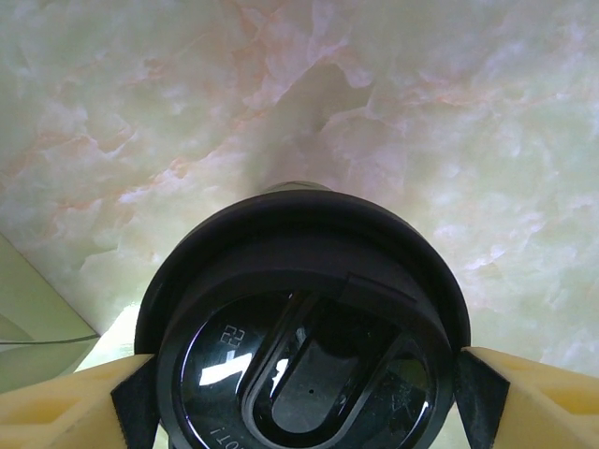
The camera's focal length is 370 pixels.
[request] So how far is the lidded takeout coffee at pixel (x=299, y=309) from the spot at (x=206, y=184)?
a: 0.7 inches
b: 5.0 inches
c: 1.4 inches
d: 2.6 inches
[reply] b
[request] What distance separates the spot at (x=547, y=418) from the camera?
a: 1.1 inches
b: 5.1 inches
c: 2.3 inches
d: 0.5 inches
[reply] c
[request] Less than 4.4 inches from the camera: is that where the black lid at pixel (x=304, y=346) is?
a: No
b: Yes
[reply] b
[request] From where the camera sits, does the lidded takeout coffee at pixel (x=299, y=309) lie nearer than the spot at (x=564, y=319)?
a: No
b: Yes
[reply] b
